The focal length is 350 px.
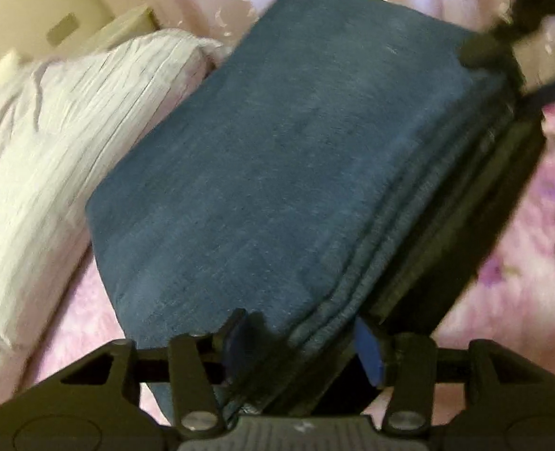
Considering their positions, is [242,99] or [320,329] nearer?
[320,329]

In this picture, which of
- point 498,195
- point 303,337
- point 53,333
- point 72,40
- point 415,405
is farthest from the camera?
point 72,40

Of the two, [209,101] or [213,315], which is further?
[209,101]

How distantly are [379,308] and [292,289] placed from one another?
0.144 feet

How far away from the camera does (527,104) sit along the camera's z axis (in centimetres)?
17.7

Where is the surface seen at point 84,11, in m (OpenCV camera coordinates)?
(-0.906, -0.978, 1.202)

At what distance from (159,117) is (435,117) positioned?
0.395m

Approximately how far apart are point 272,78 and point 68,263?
1.125ft

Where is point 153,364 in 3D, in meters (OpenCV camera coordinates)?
(-0.037, 0.040, 0.092)

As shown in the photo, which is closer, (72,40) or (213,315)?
(213,315)

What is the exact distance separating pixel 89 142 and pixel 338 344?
41.1 cm

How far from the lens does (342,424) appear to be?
0.059 metres

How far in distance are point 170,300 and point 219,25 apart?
3.919 ft

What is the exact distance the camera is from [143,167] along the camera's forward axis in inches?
10.75

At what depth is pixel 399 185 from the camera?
15.8 centimetres

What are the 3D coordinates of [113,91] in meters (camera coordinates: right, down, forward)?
(-0.243, -0.196, 0.448)

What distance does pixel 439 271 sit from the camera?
192mm

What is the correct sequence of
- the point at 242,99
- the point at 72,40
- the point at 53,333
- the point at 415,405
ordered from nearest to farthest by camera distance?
the point at 415,405 < the point at 242,99 < the point at 53,333 < the point at 72,40

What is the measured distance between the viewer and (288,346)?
0.497ft

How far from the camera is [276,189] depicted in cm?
20.4

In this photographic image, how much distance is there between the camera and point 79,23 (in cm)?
121.7

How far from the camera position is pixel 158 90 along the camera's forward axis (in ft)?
1.493

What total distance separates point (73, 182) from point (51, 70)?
0.583 m
